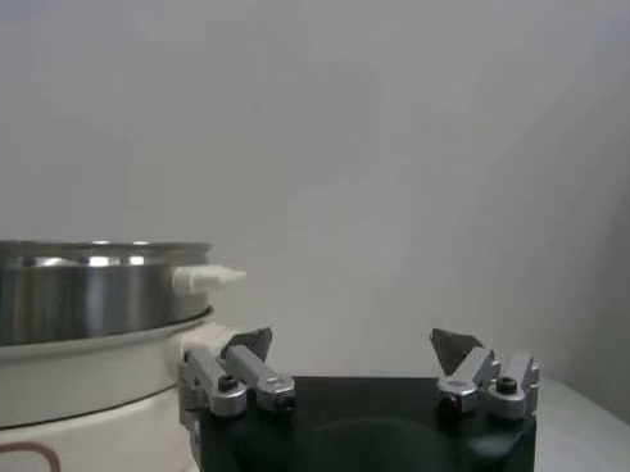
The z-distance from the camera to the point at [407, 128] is 28.9 inches.
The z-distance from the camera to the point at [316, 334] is 29.2 inches.
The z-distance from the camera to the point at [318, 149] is 28.9 inches.
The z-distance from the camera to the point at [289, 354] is 29.2 inches.
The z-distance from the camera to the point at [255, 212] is 29.0 inches.
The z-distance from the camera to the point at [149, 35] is 28.8 inches.
